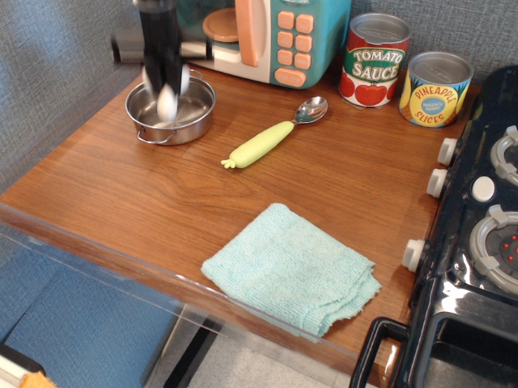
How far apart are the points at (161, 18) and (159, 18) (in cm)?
0.2
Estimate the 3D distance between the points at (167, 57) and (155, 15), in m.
0.051
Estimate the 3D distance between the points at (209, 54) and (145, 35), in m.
0.064
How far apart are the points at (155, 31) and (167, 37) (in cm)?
1.2
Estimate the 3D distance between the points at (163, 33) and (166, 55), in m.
0.030
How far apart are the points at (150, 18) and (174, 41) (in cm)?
3.2
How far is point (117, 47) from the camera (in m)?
0.481
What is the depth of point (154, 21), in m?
0.451
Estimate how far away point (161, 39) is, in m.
0.466
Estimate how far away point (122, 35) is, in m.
0.472
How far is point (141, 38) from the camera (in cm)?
47.1
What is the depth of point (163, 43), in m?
0.467
